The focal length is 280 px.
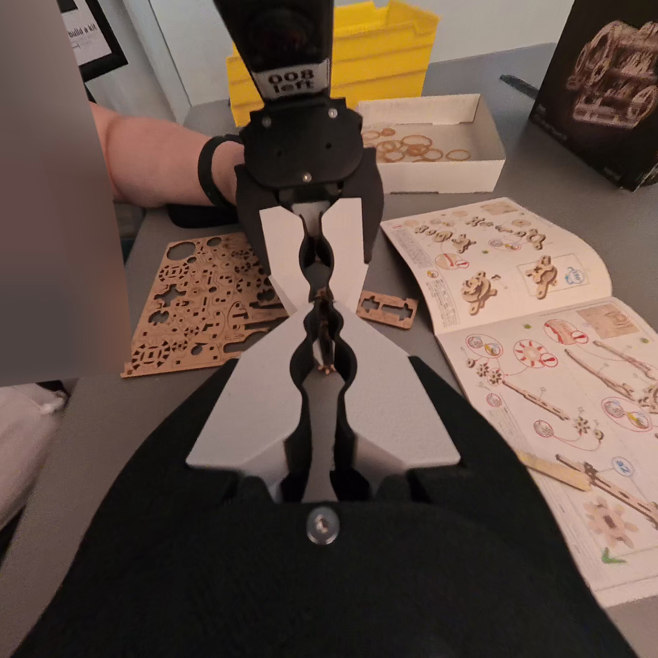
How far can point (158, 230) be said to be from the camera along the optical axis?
0.332 meters

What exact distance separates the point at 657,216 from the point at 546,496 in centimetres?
29.4

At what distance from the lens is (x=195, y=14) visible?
74.11 inches

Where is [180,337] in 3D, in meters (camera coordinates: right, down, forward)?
(-0.124, 0.007, 0.235)

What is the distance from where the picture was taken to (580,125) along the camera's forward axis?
0.323 metres

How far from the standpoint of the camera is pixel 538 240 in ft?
0.785

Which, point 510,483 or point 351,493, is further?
point 351,493

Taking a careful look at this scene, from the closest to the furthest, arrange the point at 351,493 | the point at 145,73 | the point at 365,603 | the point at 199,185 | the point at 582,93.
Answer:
the point at 365,603 < the point at 351,493 < the point at 199,185 < the point at 582,93 < the point at 145,73

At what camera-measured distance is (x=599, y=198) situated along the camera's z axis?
0.286 m

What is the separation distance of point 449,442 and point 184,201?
0.359m

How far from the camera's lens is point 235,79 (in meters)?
0.374

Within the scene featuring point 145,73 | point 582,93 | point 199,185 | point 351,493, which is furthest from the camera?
point 145,73

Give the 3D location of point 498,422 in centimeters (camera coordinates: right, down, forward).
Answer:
(10.5, 5.9, 17.5)

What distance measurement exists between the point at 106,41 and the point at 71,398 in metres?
0.845

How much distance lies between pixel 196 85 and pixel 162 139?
263.2cm

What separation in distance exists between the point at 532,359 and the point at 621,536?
9.9cm

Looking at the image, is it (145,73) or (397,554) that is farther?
(145,73)

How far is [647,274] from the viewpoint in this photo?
0.746 feet

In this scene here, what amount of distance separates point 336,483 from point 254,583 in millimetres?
133

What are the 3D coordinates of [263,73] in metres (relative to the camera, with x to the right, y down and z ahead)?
(-0.032, -0.124, 0.137)

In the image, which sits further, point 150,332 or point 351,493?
point 150,332

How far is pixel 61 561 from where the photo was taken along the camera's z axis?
0.513ft

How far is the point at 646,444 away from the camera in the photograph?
16.0 centimetres
